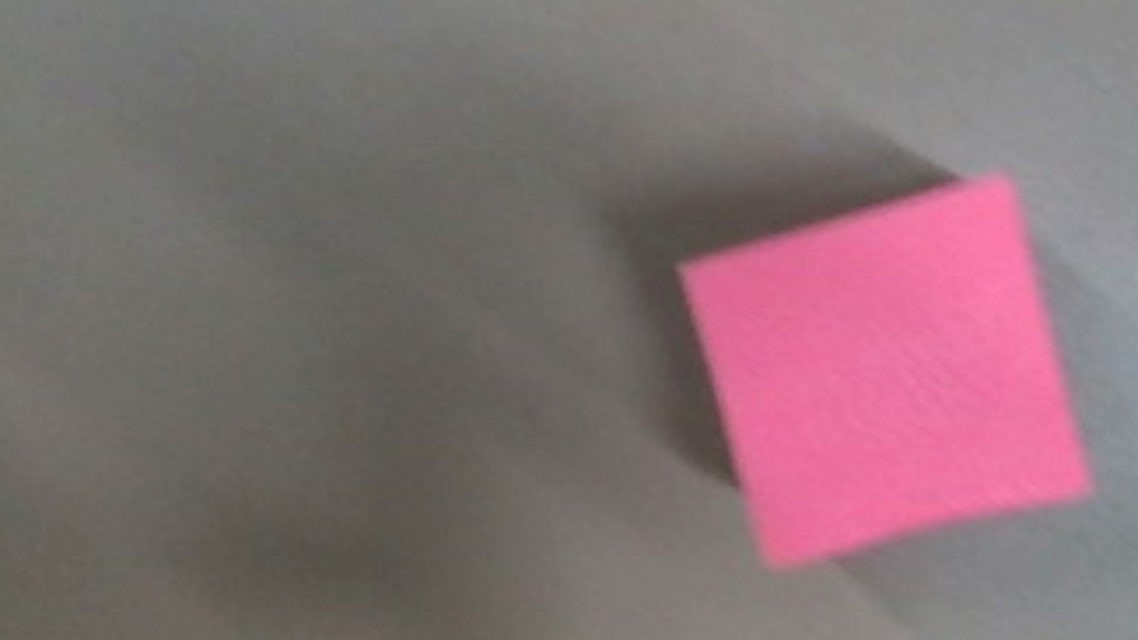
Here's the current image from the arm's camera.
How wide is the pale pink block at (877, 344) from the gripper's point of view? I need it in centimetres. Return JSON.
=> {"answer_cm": 5.9}
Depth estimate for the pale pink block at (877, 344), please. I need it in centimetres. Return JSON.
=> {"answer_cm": 24.4}
